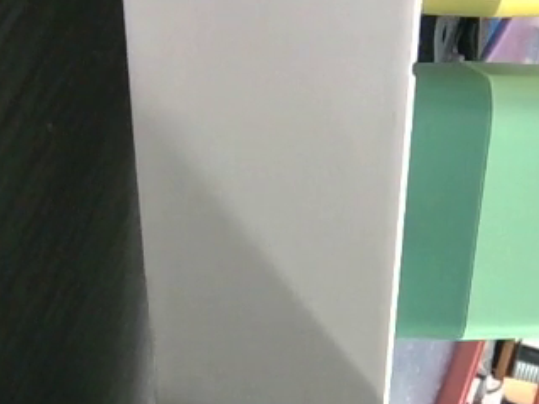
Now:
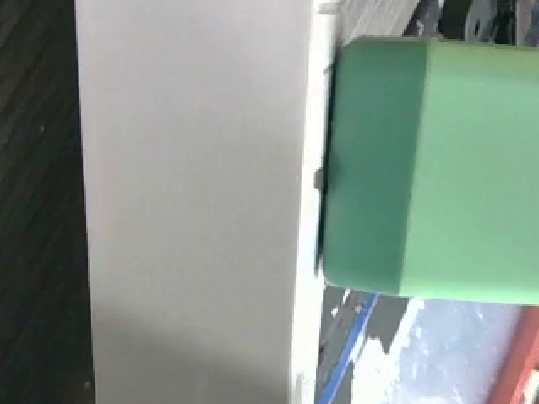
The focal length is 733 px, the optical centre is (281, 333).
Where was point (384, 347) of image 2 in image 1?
hidden
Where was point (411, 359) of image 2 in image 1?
hidden
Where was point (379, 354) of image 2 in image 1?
hidden
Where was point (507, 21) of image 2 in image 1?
[464, 29]
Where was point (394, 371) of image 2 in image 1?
hidden
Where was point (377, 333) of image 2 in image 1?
hidden
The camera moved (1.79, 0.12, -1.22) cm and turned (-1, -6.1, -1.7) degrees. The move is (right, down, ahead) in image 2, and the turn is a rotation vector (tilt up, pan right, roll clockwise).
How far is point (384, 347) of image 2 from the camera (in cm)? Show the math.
Match in image 1: hidden, so can't triangulate
Depth by eye: about 31.6 cm
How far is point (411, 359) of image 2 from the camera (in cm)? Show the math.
Match in image 1: hidden, so can't triangulate
Depth by eye: about 36.7 cm
